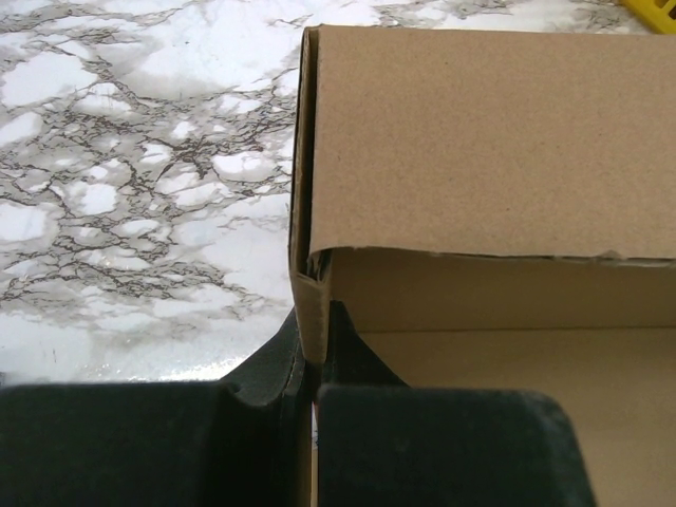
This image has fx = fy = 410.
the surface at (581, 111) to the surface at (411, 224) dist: 4.5 centimetres
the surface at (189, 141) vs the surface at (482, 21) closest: the surface at (189, 141)
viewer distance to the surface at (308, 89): 8.8 centimetres
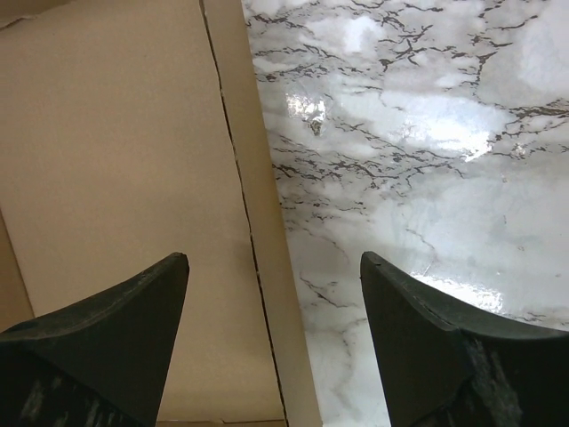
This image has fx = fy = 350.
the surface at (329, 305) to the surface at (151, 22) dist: 17.4 centimetres
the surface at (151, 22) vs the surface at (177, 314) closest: the surface at (177, 314)
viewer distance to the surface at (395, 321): 10.3 centimetres
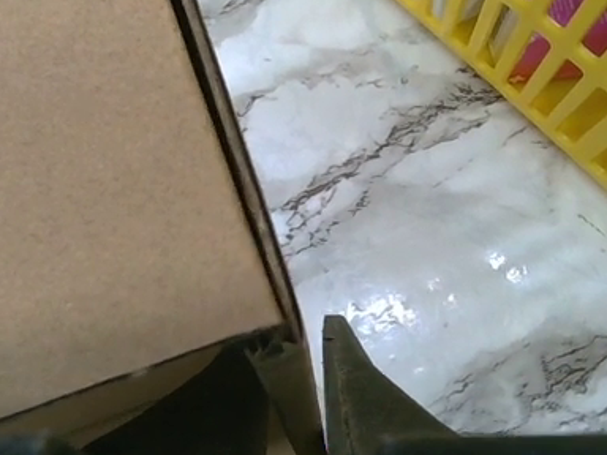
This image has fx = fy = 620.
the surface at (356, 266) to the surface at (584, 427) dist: 10.7 centimetres
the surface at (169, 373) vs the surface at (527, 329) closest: the surface at (169, 373)
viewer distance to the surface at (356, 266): 24.7 centimetres
